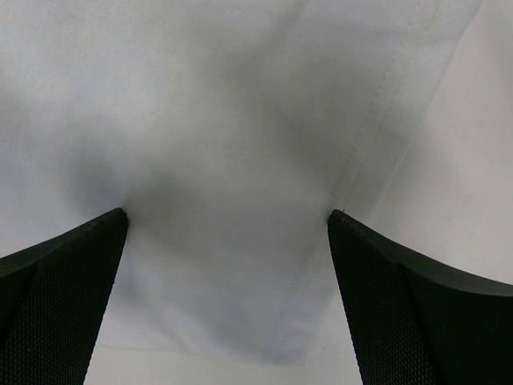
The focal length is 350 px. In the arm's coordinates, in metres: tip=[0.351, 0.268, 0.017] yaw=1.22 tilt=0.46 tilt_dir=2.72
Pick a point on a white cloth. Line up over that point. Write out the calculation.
White cloth: at (230, 102)
Where the gripper would land: (226, 214)
Gap right in the picture ≈ 0.002 m
Gap up in the picture ≈ 0.050 m
Picture right, in the arm's axes = (cos(yaw), sin(yaw)) = (cos(1.22), sin(1.22)) = (0.344, 0.939)
Picture up, in the arm's axes = (-sin(yaw), cos(yaw)) = (-0.939, 0.344)
Move = gap right × picture right + gap up × picture up = 0.002 × (0.344, 0.939) + 0.050 × (-0.939, 0.344) = (-0.046, 0.019) m
Goal = tip + move = (0.351, 0.268) + (-0.046, 0.019) = (0.305, 0.287) m
Distance to move = √((-0.046)² + 0.019²) = 0.050 m
Lined up before moving (within 0.02 m)? 0.050 ≥ 0.02, so no
